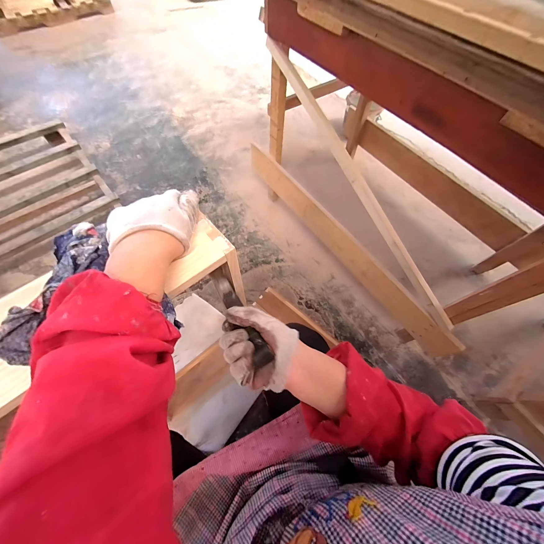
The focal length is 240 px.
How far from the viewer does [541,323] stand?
1.01 metres

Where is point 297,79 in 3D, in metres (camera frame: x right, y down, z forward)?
(0.077, -0.578, 0.719)

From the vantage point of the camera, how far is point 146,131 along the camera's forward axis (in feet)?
5.25

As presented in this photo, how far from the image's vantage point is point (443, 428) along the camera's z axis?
0.912 ft

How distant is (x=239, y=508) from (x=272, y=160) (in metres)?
1.10

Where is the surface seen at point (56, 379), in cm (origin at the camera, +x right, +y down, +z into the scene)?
(-14.3, 7.1, 15.9)

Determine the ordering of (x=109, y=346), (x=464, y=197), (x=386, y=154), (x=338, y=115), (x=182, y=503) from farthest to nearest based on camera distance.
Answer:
(x=338, y=115) > (x=386, y=154) > (x=464, y=197) > (x=182, y=503) > (x=109, y=346)

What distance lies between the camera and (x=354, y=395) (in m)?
0.29

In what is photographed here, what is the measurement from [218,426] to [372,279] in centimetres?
74.3

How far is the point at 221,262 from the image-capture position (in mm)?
302

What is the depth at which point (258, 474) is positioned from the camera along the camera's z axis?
41.4cm

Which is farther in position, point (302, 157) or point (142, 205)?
point (302, 157)

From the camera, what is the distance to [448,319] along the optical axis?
0.69m

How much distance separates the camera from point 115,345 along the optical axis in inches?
7.03

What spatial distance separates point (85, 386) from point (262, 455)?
371 millimetres

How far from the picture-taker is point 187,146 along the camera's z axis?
1.53 m

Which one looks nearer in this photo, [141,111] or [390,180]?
[390,180]

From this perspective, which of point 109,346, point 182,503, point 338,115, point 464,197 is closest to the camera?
point 109,346

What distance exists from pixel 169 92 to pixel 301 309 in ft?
6.45

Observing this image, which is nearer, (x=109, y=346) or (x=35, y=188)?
(x=109, y=346)

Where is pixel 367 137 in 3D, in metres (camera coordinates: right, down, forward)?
(0.541, -0.761, 1.355)

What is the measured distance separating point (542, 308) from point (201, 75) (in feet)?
8.89

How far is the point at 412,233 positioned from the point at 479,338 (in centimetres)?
59.5
